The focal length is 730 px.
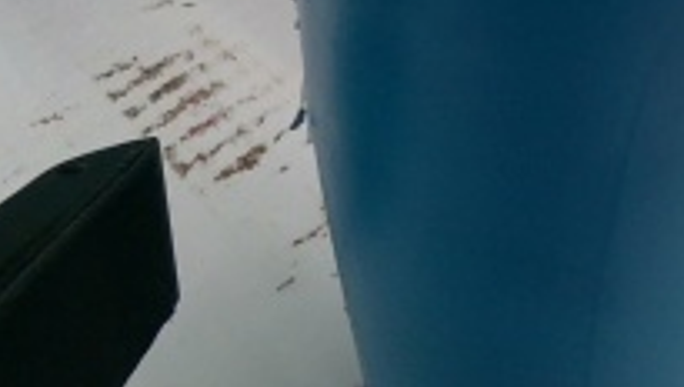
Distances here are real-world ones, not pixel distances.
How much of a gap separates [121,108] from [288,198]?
6.9 cm

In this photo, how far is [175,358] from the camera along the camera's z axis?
0.176m

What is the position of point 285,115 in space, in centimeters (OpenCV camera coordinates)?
(-1.6, -2.4, 22.4)

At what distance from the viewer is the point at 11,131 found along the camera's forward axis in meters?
0.236

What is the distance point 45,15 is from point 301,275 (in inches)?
6.24

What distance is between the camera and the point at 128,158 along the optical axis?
0.090m

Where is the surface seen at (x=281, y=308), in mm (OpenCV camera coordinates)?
(-13, 27, 180)

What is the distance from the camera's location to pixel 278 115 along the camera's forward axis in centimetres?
22.4

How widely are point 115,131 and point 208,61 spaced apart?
0.125ft

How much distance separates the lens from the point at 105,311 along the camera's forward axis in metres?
0.083

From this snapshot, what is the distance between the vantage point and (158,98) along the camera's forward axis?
0.237m

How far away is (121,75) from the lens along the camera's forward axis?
0.248 m

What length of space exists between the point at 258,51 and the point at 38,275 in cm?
18.3

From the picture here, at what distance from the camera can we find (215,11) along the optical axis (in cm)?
26.5

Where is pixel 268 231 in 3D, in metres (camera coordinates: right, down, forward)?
(-0.018, 0.010, 0.196)

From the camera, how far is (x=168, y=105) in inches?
9.23
